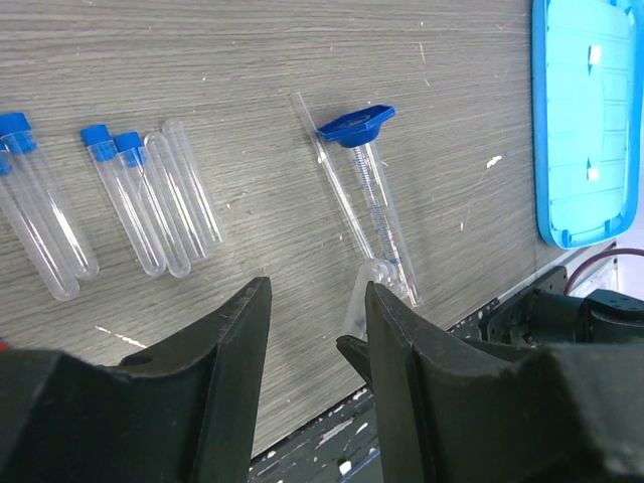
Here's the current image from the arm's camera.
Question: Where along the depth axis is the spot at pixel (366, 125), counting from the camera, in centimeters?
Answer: 25.1 cm.

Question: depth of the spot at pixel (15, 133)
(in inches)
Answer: It's about 7.0 in away.

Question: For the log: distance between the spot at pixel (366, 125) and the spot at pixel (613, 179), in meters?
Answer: Just about 0.515 m.

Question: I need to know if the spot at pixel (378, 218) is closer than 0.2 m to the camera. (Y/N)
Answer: N

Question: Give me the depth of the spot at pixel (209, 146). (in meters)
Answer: 0.243 m, roughly.

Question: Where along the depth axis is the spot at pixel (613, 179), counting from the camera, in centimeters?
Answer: 57.4 cm.

